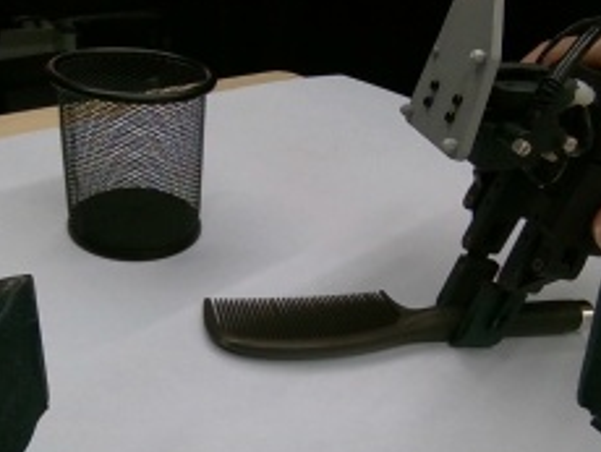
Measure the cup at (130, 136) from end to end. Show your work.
True span ≈ 12.7 cm
Endpoints: (130, 48), (130, 259)
Span in the image = 259 − 48 = 211 px
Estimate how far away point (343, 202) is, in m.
0.433
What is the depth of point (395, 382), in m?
0.280
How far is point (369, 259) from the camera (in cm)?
37.0
